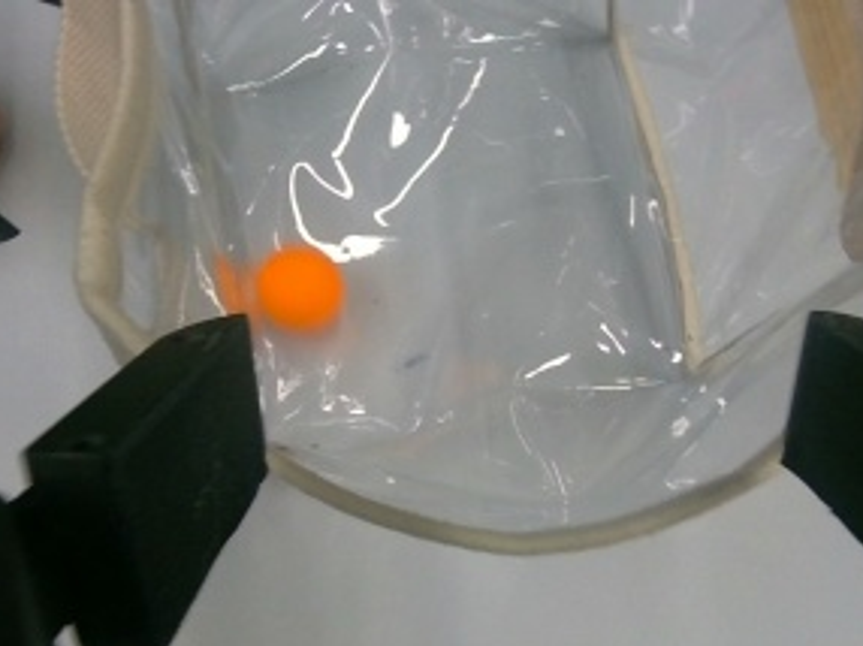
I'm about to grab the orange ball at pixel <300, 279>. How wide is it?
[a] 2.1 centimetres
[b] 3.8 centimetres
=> [b]
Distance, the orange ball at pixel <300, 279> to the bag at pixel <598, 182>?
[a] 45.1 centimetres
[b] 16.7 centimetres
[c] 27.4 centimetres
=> [b]
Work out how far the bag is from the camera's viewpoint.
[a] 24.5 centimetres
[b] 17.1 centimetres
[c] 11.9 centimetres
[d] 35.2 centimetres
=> [d]
